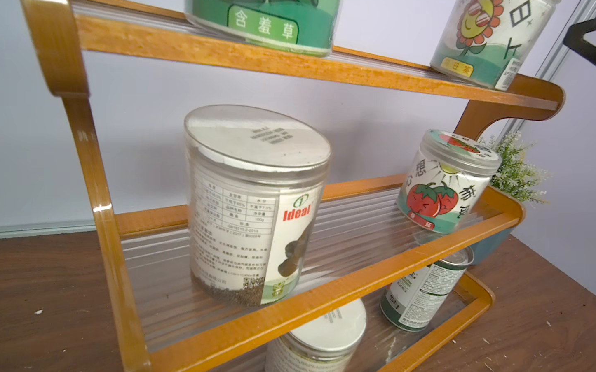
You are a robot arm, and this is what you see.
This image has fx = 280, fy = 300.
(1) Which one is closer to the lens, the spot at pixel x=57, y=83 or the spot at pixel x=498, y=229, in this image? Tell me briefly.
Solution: The spot at pixel x=57, y=83 is in front.
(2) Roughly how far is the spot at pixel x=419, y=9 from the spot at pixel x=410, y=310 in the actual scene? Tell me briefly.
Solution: Straight line: 0.473 metres.
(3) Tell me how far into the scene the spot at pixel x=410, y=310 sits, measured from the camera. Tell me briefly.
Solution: Approximately 0.346 metres.
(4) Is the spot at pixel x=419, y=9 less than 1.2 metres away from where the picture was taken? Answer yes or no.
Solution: Yes.
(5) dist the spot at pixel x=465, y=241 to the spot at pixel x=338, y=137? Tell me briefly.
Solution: 0.328 metres
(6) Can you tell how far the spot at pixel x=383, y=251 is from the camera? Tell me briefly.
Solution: Somewhere near 0.265 metres.
